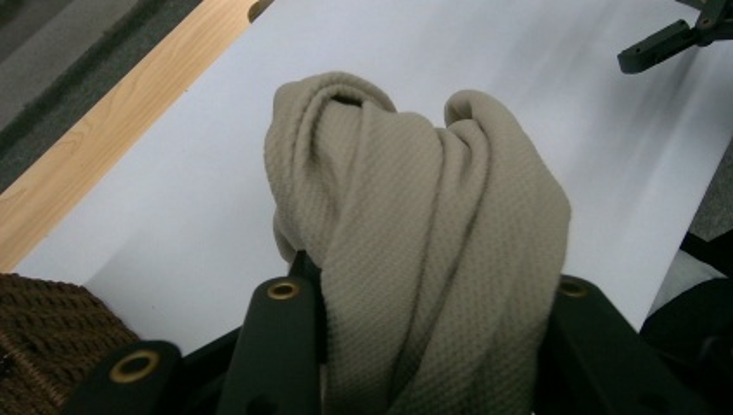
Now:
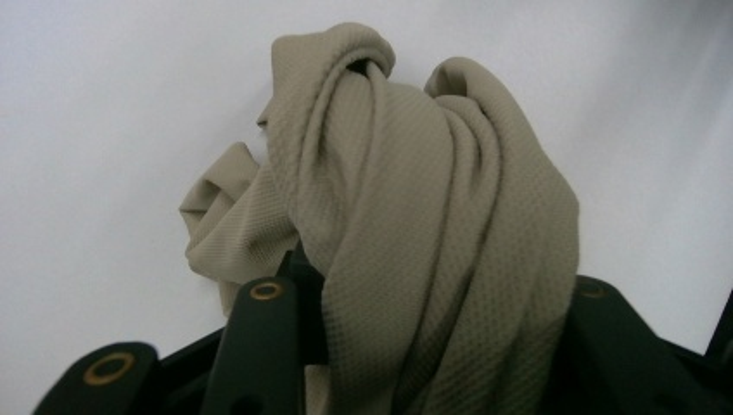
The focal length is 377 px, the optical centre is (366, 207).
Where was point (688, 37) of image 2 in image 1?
[629, 133]
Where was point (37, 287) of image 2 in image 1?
[234, 266]
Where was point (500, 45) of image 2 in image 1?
hidden
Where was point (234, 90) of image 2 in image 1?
hidden
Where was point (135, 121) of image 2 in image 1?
hidden
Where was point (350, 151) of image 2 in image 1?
moved
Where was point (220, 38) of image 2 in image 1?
hidden
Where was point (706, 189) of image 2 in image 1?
[641, 226]
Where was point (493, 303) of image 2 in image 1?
moved
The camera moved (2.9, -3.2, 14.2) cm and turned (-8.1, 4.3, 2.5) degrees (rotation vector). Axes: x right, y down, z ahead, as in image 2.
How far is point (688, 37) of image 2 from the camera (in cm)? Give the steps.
In image 1: (629, 133)
Lens distortion: small
With the camera's turn undone = (629, 133) rotated by (8.1, -4.3, -2.5) degrees = (594, 70)
Disparity in x = 594 − 688 = -94 px
Pixels from centre = 594 − 366 = 228 px
Depth = (focal length × move right − pixels from centre × move ahead) / disparity = (377 × 2.9 − 228 × 14.2) / (-94) = (1093.3 − 3237.6) / (-94) = -2144.3 / (-94) = 22.8 cm
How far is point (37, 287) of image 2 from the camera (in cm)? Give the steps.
In image 1: (234, 266)
Lens distortion: small
With the camera's turn undone = (234, 266) rotated by (8.1, -4.3, -2.5) degrees = (205, 220)
Disparity in x = 205 − 37 = 168 px
Pixels from centre = 205 − 366 = -161 px
Depth = (focal length × move right − pixels from centre × move ahead) / disparity = (377 × 2.9 − (-161) × 14.2) / 168 = (1093.3 − (-2286.2)) / 168 = 3379.5 / 168 = 20.1 cm
